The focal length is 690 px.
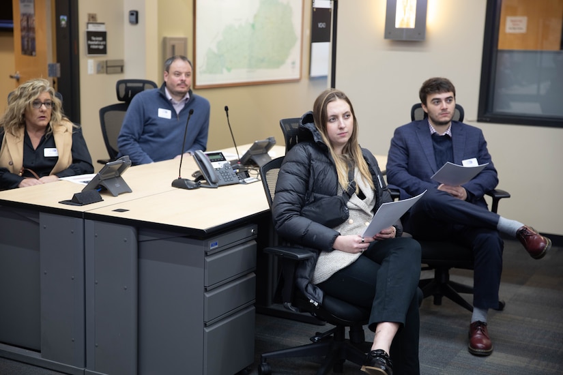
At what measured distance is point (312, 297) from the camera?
2.69 m

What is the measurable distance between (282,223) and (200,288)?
0.41 m

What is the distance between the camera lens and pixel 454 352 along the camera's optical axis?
331 centimetres

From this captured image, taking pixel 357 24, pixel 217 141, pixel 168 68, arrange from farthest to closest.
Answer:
pixel 217 141 > pixel 357 24 > pixel 168 68

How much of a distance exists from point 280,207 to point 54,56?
3.89m

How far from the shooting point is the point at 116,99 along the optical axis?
6328mm

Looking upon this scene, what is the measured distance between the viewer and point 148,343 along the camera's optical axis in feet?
9.21

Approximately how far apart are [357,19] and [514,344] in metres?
2.97

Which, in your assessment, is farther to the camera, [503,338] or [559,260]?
[559,260]

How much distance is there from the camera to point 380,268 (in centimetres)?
270

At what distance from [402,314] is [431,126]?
155cm

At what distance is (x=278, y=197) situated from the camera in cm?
279

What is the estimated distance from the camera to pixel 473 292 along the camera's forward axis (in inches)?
136

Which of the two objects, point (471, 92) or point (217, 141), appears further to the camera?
point (217, 141)

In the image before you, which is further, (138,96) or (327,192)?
(138,96)

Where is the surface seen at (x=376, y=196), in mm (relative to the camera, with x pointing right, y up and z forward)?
(402, -39, 2936)

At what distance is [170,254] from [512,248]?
3.28m

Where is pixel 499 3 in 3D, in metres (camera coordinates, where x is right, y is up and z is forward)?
(1.61, 1.36, 5.12)

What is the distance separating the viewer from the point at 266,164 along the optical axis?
9.70 ft

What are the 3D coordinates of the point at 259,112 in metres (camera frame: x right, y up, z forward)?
(-0.25, 0.87, 8.01)

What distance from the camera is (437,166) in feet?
12.6

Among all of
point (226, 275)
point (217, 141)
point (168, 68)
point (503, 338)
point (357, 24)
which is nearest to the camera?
point (226, 275)

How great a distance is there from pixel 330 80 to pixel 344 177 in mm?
2884
